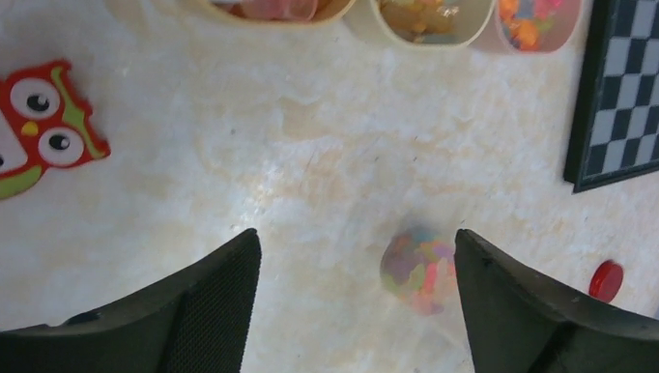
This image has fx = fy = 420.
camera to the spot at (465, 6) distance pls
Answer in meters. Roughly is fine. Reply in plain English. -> It's 0.28m away.
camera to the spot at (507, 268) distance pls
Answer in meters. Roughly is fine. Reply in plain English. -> It's 0.10m away.
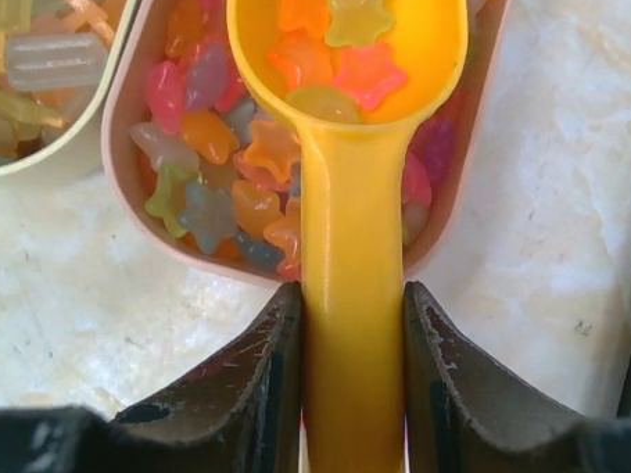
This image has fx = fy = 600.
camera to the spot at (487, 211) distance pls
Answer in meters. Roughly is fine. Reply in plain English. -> It's 0.21m away.
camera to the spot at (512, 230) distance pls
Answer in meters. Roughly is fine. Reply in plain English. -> It's 0.21m away.
